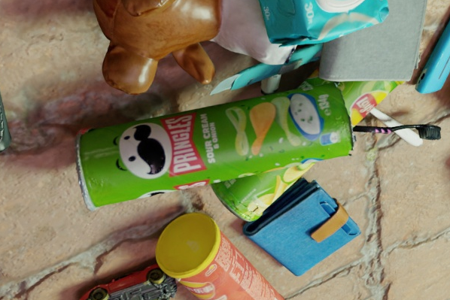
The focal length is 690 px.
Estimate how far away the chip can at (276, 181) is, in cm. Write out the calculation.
Edges: (240, 219), (384, 80)
Real size across the view ≈ 20.1 cm
Size in the image = √((384 - 240)² + (219 - 80)²) = 200 px
Depth = focal length · real size / size in the image = 690 · 20.1 / 200 = 69.3 cm
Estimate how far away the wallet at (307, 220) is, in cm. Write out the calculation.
Edges: (269, 255), (336, 200)
Real size across the view ≈ 10.3 cm
Size in the image = √((336 - 269)² + (255 - 200)²) = 87 px
Depth = focal length · real size / size in the image = 690 · 10.3 / 87 = 81.7 cm
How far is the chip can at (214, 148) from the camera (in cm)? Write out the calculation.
Edges: (76, 173), (349, 114)
Real size across the view ≈ 24.5 cm
Size in the image = √((349 - 76)² + (173 - 114)²) = 279 px
Depth = focal length · real size / size in the image = 690 · 24.5 / 279 = 60.6 cm
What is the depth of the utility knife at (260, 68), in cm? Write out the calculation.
Edges: (210, 92), (321, 49)
Real size across the view ≈ 10.7 cm
Size in the image = √((321 - 210)² + (92 - 49)²) = 119 px
Depth = focal length · real size / size in the image = 690 · 10.7 / 119 = 62.0 cm
